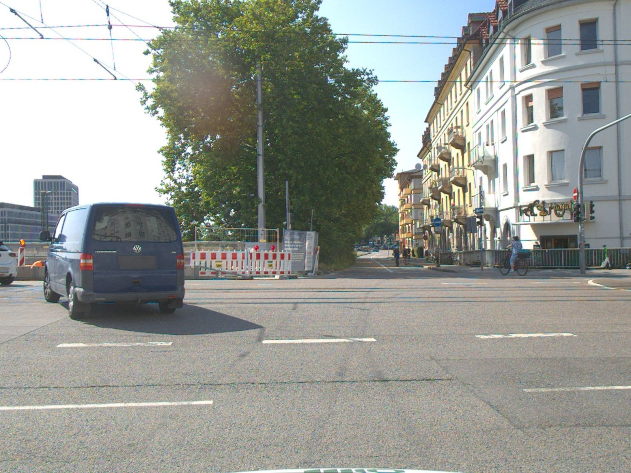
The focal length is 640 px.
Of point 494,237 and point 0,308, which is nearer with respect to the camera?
point 0,308

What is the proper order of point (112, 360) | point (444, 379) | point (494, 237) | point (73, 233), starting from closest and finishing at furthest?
point (444, 379)
point (112, 360)
point (73, 233)
point (494, 237)

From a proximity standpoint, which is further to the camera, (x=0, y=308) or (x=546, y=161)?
(x=546, y=161)

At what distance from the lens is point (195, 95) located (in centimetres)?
3330

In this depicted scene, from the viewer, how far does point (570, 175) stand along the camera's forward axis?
117 ft

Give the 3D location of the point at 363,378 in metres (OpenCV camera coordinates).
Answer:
(0.51, 1.44, 6.77)

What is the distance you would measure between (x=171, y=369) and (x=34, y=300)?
7.98 meters

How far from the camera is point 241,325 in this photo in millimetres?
10320

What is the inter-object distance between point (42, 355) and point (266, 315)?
168 inches

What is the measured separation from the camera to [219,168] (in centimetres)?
3406

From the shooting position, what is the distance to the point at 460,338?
29.5 feet

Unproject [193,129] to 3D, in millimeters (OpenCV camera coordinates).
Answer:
(-6676, -5607, 34939)

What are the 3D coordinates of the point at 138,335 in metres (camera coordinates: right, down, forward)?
(-2.64, 1.40, 9.51)

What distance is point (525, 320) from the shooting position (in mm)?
10593

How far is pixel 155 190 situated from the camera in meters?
38.8

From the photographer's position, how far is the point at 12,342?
8771 millimetres

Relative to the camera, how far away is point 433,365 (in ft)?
23.9

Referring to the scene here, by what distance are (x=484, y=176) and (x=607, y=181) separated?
14.6 metres

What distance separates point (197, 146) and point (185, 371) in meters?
29.1

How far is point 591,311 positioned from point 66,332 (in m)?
9.01

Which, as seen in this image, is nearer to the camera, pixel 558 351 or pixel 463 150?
pixel 558 351

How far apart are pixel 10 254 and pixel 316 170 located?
684 inches

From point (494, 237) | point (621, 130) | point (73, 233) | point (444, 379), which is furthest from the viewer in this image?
point (494, 237)
